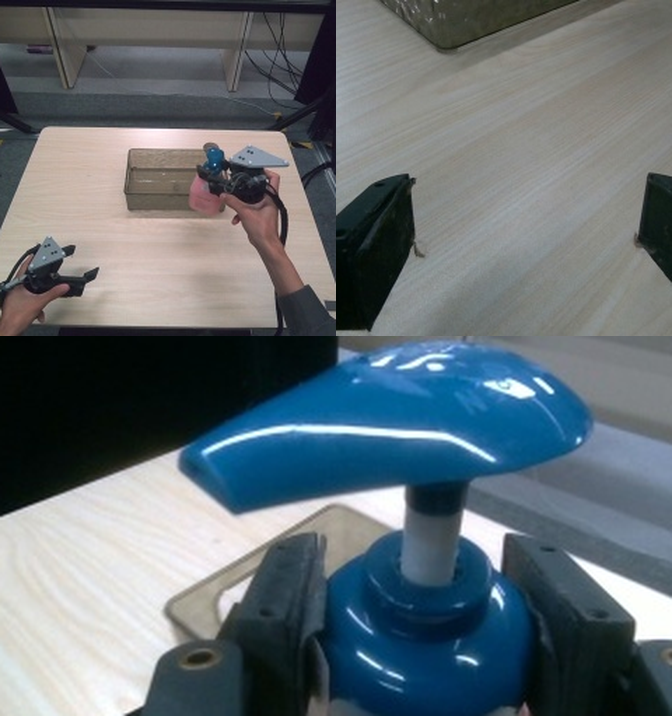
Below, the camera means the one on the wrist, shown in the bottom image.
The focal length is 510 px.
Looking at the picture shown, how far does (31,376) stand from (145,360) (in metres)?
0.260

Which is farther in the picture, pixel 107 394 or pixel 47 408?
pixel 107 394

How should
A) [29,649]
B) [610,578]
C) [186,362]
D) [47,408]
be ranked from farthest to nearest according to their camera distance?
[186,362]
[47,408]
[610,578]
[29,649]

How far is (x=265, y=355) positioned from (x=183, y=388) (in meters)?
0.294

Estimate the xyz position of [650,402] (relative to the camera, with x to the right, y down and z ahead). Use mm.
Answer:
(869, -343, 1347)

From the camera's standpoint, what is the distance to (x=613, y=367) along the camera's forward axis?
4.513ft

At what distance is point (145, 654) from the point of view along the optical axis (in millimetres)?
368

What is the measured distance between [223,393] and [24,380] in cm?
55.2

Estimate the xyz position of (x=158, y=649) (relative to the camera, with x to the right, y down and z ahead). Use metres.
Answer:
(-0.128, 0.090, 0.370)

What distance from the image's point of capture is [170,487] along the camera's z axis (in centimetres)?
55.7

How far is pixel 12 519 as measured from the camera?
50.6 centimetres

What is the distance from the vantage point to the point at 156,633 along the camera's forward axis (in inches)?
15.12

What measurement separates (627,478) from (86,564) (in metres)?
1.939

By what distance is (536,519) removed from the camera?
1.650 metres

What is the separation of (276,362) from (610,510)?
1.209 metres

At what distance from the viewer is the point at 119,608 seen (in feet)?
1.332

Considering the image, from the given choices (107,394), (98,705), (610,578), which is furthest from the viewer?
(107,394)

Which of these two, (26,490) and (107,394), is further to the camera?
(107,394)

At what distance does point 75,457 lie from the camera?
1116 millimetres

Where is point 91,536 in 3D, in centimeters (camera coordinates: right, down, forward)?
(-22.9, 1.0, 48.5)

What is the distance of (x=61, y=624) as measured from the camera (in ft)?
1.290

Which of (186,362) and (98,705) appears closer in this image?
(98,705)

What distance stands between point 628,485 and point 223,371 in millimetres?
1479
